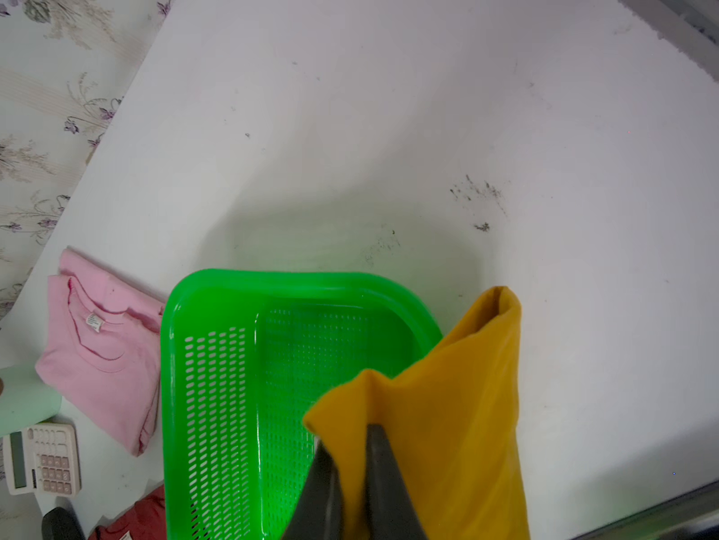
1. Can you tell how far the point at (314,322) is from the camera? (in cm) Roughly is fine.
33 centimeters
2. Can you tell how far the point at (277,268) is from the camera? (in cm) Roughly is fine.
34 centimeters
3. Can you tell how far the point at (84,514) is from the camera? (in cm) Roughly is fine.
51 centimeters
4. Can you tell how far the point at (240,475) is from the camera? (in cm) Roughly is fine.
35 centimeters
